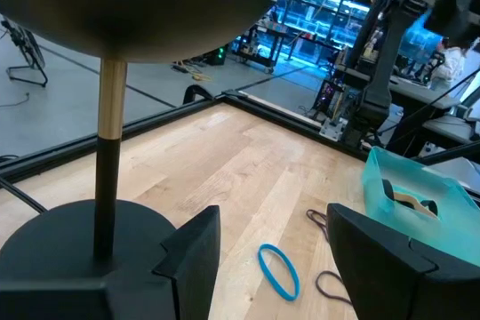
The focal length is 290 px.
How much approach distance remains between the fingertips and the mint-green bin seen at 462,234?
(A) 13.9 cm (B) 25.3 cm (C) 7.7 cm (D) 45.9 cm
B
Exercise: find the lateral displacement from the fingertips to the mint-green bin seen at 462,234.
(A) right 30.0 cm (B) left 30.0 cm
A
